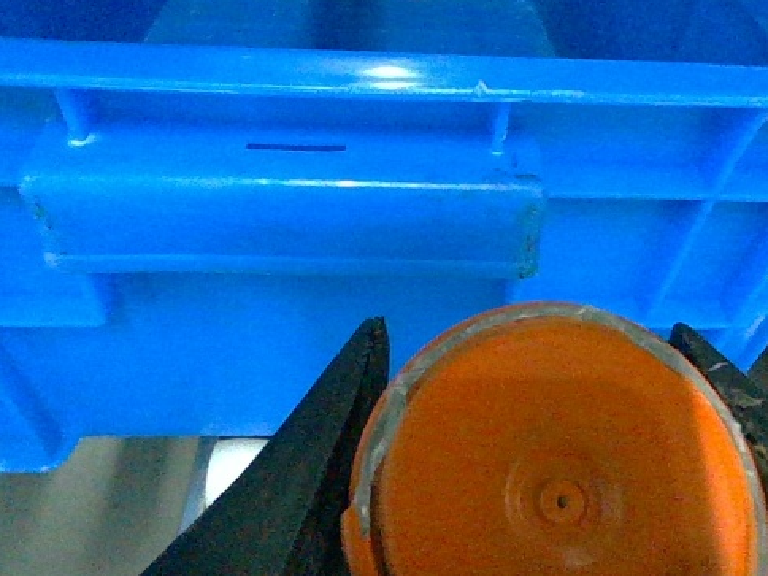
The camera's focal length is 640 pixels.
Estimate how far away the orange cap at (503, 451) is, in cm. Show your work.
True size: about 4.1 cm
Endpoints: (357, 451), (748, 451)
Size in the image = 748 - 357 = 391 px
Distance from the camera = focal length * true size / size in the image = 640 * 4.1 / 391 = 6.7 cm
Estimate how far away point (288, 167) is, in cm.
12.7
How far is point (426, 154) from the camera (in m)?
0.132
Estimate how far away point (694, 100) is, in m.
0.134
